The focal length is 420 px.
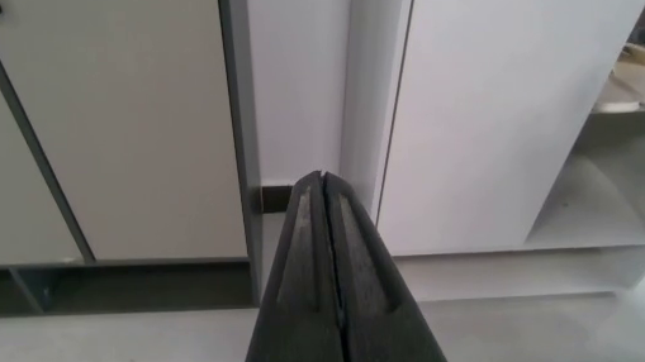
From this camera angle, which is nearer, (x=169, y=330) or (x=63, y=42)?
(x=63, y=42)

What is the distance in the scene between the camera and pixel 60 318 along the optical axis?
731mm

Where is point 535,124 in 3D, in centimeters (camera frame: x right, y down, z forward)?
(28.3, -7.5, 58.1)

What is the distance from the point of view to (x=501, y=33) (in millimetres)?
499

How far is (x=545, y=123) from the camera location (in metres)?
0.581

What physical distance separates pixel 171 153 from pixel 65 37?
18.0 centimetres

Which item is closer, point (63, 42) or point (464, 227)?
point (63, 42)

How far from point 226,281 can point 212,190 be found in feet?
0.896

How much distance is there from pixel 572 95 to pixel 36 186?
2.396 feet

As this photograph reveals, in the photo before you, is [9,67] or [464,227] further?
[464,227]

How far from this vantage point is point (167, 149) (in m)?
0.540

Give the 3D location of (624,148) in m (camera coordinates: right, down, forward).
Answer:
(0.573, -0.060, 0.836)

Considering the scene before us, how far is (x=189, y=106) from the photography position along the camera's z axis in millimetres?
508

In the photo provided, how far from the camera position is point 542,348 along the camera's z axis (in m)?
0.749

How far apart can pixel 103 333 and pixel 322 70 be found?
0.641 m

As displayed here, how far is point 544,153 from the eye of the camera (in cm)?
61.3

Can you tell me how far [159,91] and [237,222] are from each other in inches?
9.14

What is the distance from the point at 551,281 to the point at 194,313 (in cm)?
69.2

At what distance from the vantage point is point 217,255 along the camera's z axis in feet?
2.193

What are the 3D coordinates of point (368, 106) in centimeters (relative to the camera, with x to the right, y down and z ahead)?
(6.7, -11.0, 63.5)

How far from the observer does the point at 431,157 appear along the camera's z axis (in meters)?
0.593
